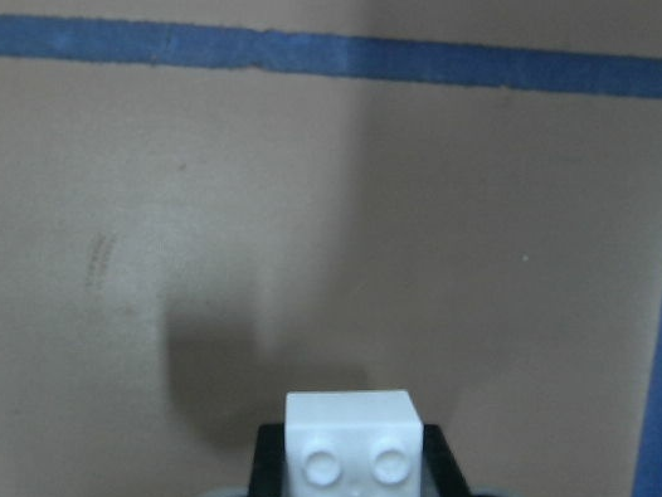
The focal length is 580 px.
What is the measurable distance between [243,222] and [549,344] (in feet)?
0.305

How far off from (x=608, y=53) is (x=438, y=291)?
77 millimetres

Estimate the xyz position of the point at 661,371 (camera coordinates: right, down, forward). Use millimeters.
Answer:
(96, 36, 173)

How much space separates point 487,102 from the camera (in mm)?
156

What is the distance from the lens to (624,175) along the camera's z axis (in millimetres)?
162

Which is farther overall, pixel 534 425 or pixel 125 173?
pixel 534 425

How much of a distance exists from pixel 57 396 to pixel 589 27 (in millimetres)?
175

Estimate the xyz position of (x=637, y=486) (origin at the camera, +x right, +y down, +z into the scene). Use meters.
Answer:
(0.092, 0.071, 0.178)

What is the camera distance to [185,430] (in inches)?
6.52

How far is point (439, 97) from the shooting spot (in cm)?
15.5

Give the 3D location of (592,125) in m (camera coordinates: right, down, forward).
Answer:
(0.070, -0.033, 0.159)

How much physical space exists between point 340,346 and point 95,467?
79 millimetres

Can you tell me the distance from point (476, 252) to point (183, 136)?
8.5 centimetres

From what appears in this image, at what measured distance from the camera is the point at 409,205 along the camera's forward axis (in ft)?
0.522

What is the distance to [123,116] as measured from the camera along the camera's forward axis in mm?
150

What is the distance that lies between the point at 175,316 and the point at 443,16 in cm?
10.7

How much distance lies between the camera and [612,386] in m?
0.172

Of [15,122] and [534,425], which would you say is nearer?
[15,122]

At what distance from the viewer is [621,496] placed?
0.178 metres

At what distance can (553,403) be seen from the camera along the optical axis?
17.2 cm
